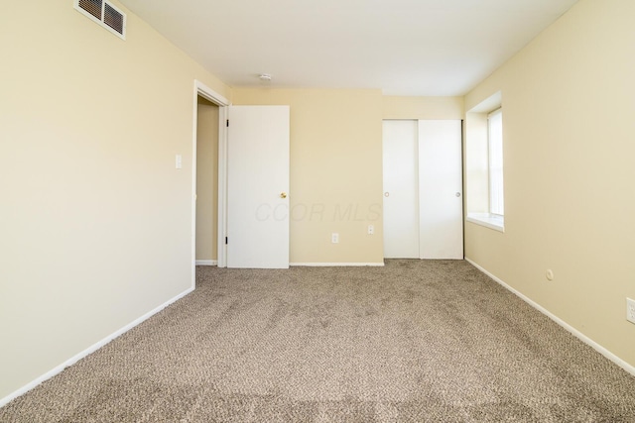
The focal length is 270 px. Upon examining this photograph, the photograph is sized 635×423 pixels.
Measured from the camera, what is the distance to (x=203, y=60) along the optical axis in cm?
259

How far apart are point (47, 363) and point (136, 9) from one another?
2.22 metres

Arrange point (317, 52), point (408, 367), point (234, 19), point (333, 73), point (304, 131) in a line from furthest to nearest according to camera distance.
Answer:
point (304, 131) → point (333, 73) → point (317, 52) → point (234, 19) → point (408, 367)

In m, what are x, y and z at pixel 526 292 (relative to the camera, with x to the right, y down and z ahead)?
(1.79, 0.70, 2.28)

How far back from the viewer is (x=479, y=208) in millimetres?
3463

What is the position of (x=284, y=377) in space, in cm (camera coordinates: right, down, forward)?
(-17, 83, 133)

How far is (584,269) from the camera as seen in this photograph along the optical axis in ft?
5.60

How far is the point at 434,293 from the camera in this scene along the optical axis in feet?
8.03

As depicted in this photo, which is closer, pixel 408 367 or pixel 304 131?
pixel 408 367

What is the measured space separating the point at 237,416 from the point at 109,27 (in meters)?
2.30

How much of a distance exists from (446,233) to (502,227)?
96cm

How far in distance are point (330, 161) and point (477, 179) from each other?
6.29 feet

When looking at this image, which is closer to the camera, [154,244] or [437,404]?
[437,404]

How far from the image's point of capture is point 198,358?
4.90 ft

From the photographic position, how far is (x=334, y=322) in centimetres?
193

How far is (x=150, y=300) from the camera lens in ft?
6.70

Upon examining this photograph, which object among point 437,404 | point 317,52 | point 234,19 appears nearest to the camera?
point 437,404

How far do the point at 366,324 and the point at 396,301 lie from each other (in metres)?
0.52

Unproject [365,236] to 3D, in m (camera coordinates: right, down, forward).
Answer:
(0.61, 0.32, 3.40)

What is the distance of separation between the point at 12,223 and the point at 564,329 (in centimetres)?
321

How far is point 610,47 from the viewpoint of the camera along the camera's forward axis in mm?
1509

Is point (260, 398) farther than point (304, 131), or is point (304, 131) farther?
point (304, 131)

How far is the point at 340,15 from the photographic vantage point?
1858 millimetres
